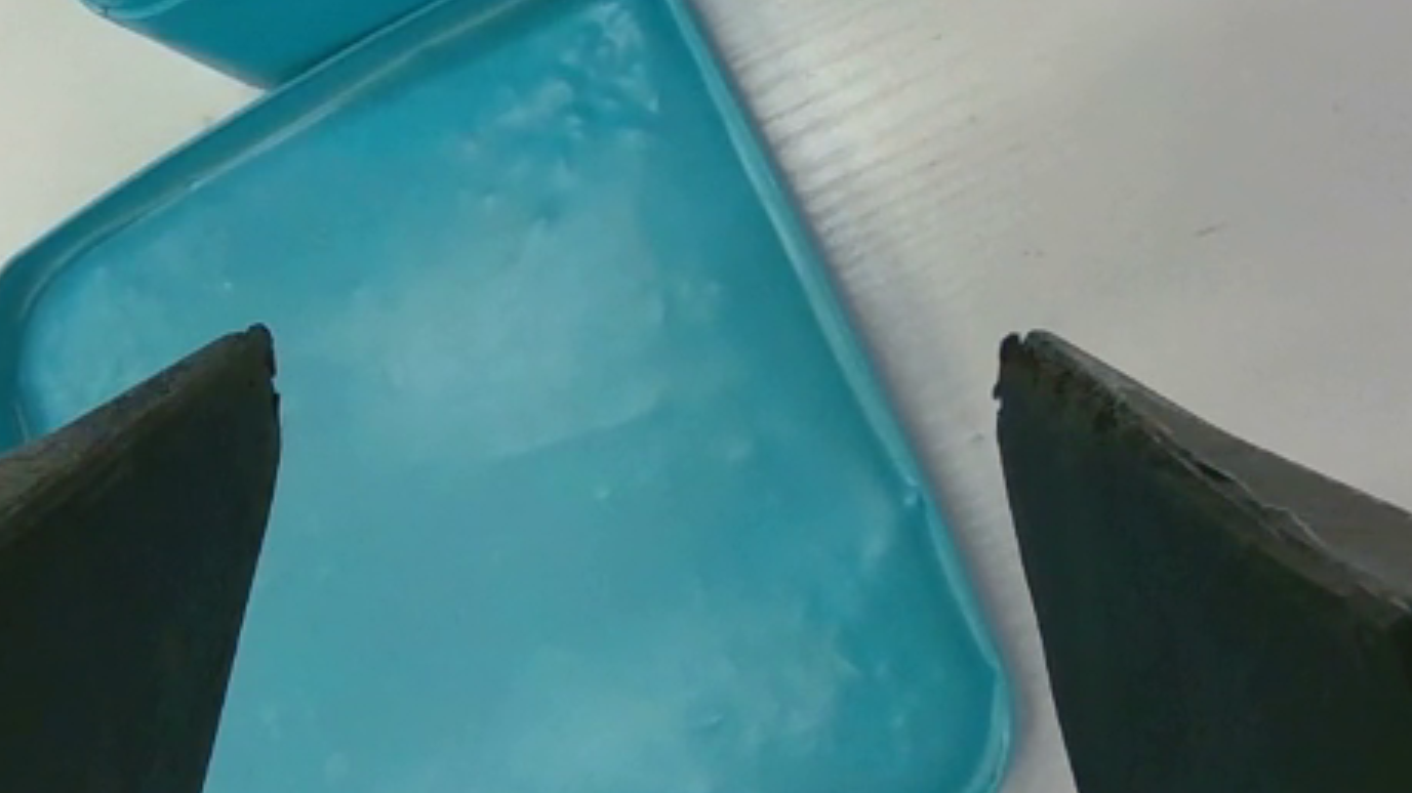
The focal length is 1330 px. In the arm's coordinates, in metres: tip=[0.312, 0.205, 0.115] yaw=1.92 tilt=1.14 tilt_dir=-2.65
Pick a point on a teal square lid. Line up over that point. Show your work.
Teal square lid: pixel (619, 683)
Spot straight below the gripper: (805, 422)
Offset right in the image ≈ -0.037 m
Offset up in the image ≈ -0.047 m
Image right, in the arm's axes = (cos(yaw), sin(yaw)) = (cos(1.92), sin(1.92)) = (-0.342, 0.940)
Image up, in the arm's axes = (-sin(yaw), cos(yaw)) = (-0.940, -0.342)
Move = offset right × image right + offset up × image up = -0.037 × (-0.342, 0.940) + (-0.047) × (-0.940, -0.342) = (0.057, -0.019) m
New position = tip + move = (0.312, 0.205) + (0.057, -0.019) = (0.369, 0.186) m
Distance to move = √(0.057² + (-0.019)²) = 0.060 m
Lined up before the move (within 0.02 m)? 0.060 ≥ 0.02, so no
